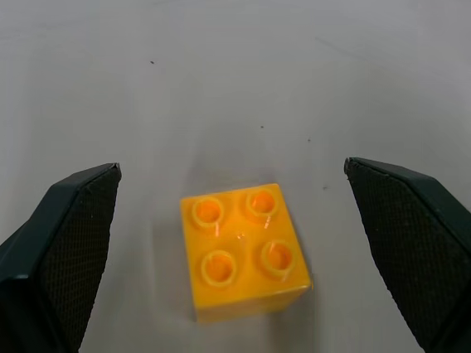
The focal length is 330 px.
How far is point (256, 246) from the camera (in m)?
0.110
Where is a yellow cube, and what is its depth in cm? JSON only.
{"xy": [245, 249], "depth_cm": 11.0}
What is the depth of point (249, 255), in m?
0.109
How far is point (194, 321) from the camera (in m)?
0.124
